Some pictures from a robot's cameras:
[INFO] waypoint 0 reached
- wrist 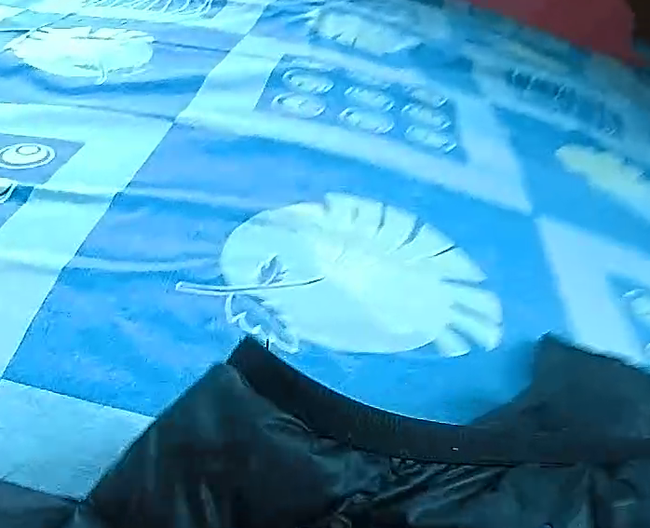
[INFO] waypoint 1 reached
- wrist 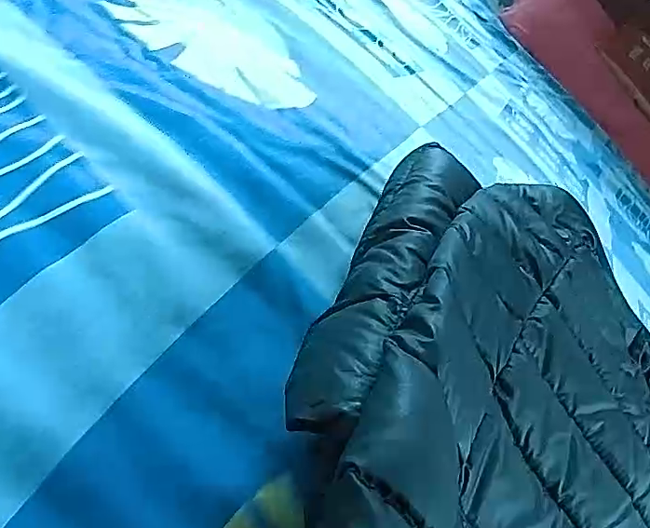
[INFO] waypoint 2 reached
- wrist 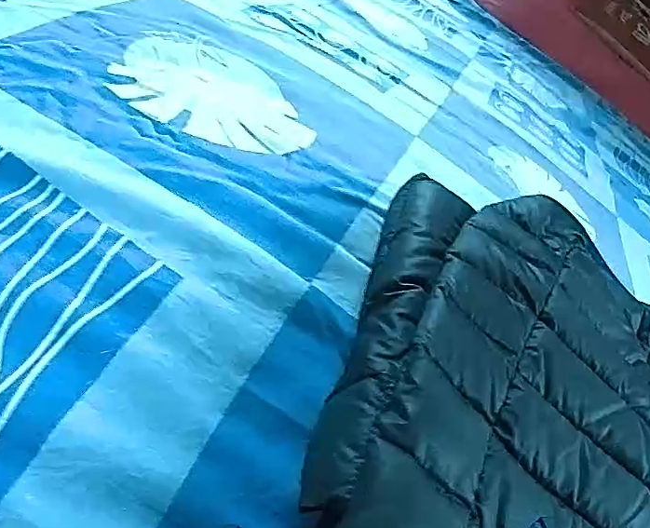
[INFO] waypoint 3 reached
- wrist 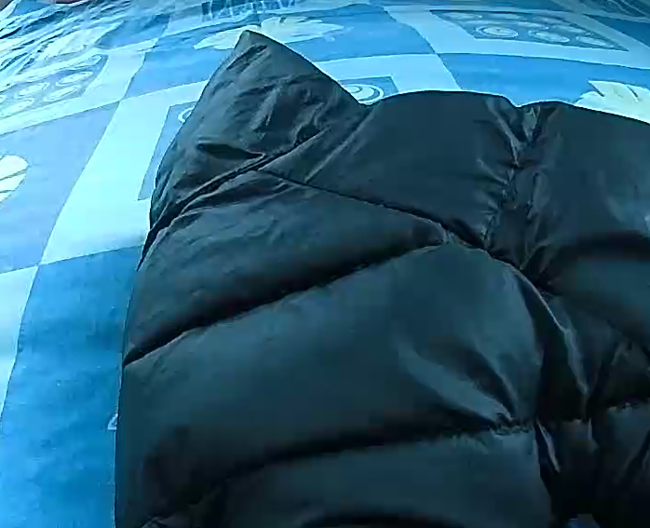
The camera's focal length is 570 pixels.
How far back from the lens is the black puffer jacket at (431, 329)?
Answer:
~11.2cm
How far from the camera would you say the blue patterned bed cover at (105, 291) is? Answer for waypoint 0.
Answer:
~22.6cm
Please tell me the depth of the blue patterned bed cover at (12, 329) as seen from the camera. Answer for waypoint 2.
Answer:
~18.0cm
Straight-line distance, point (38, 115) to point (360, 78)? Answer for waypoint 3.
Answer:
~27.6cm
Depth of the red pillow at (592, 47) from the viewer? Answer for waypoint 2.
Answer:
~130.4cm
